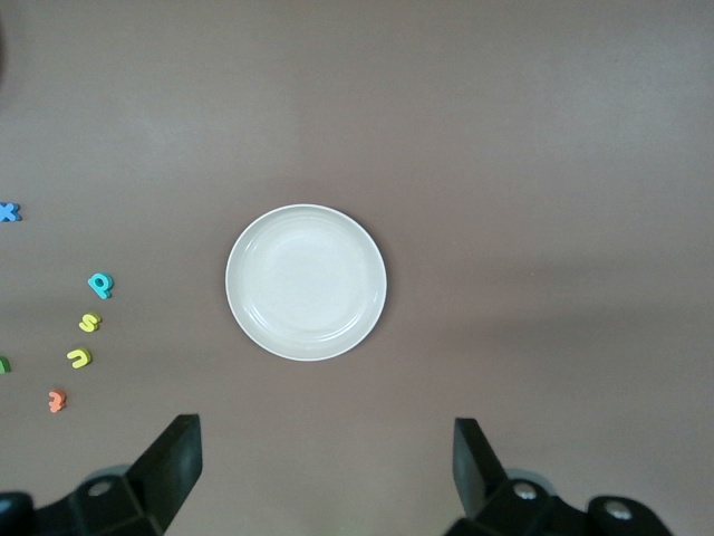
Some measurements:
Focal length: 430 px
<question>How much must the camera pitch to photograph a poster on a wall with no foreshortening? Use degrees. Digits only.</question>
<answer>78</answer>
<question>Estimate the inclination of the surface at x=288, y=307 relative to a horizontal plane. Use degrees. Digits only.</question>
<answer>2</answer>
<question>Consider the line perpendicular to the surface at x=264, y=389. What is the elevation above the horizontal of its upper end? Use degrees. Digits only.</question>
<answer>90</answer>
